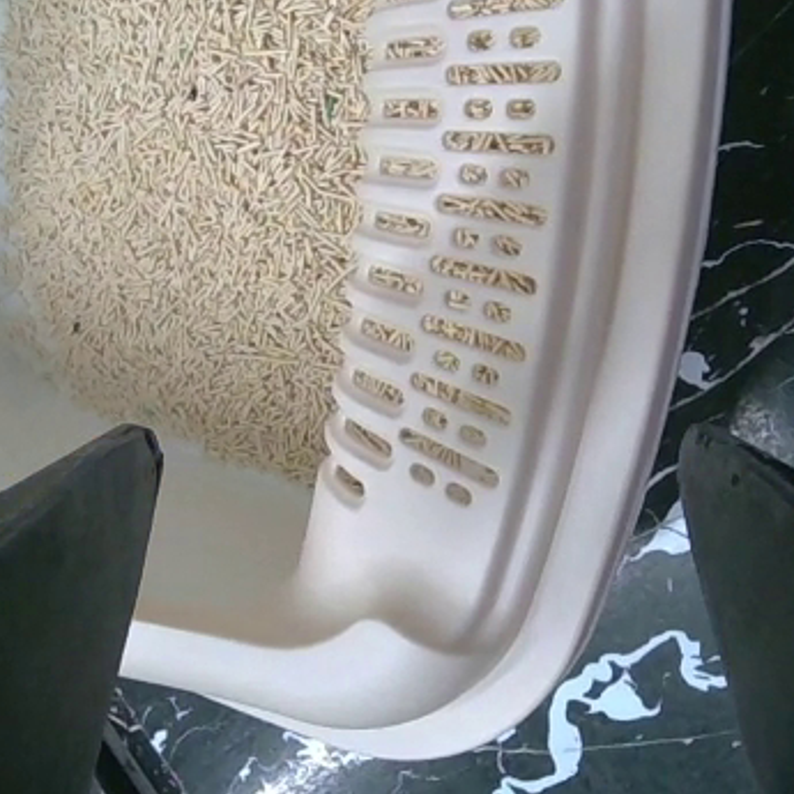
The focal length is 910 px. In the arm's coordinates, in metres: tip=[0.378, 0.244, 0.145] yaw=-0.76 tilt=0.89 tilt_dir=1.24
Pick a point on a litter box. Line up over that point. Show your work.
Litter box: at (394, 611)
Going straight down, the gripper lands at: (499, 419)
Gap right in the image ≈ -0.024 m
Gap up in the image ≈ -0.043 m
Image right, in the arm's axes = (cos(yaw), sin(yaw)) = (cos(-0.76), sin(-0.76)) = (0.725, -0.689)
Image up, in the arm's axes = (-sin(yaw), cos(yaw)) = (0.689, 0.725)
Move = gap right × image right + gap up × image up = -0.024 × (0.725, -0.689) + (-0.043) × (0.689, 0.725) = (-0.047, -0.015) m
New position = tip + move = (0.378, 0.244) + (-0.047, -0.015) = (0.331, 0.229) m
Length of the move = √((-0.047)² + (-0.015)²) = 0.049 m
Lined up to begin with (within 0.02 m)? 0.049 ≥ 0.02, so no
